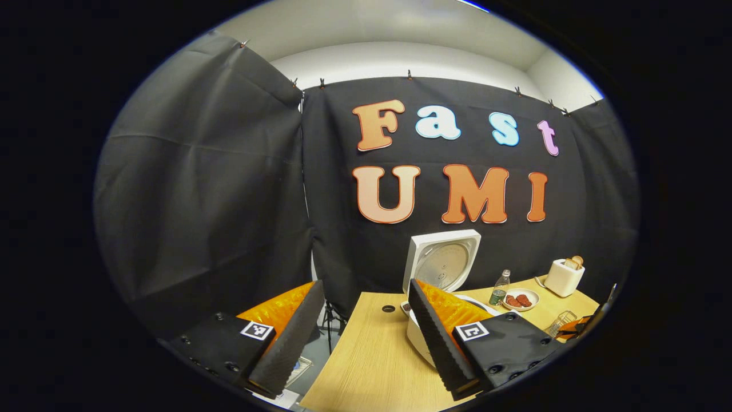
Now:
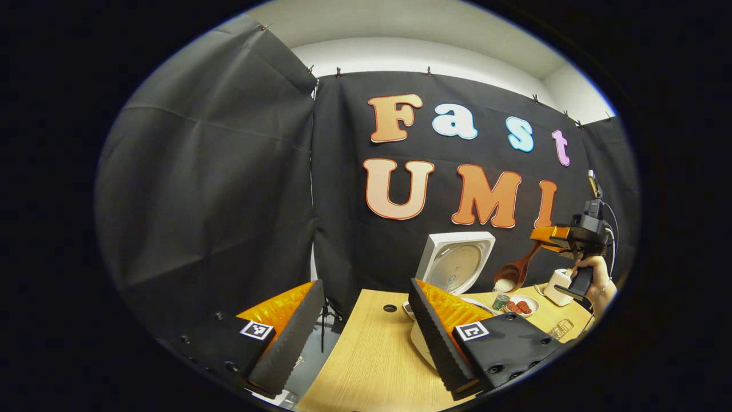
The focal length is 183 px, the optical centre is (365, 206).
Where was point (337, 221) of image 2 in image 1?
[333, 228]
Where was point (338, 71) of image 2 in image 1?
[322, 82]
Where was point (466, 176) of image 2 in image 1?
[452, 176]
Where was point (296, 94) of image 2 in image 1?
[283, 109]
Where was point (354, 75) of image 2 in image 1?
[337, 85]
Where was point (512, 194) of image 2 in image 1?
[500, 190]
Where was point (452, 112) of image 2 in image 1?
[434, 114]
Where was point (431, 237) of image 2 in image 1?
[413, 239]
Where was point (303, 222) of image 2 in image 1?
[301, 231]
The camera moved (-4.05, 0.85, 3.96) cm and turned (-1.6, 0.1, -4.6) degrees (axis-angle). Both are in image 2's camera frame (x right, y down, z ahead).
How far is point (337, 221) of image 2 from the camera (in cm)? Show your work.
Same point in image 1: (333, 228)
Lens distortion: small
Without the rotation = (333, 228) rotated by (1.6, -0.1, 4.6) degrees = (331, 220)
Disparity in x = 331 - 337 = -6 px, too small to triangulate
Estimated depth ≈ 94.2 cm
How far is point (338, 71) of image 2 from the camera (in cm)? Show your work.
Same point in image 1: (322, 82)
Lens distortion: too large to triangulate
Estimated depth ≈ 83.4 cm
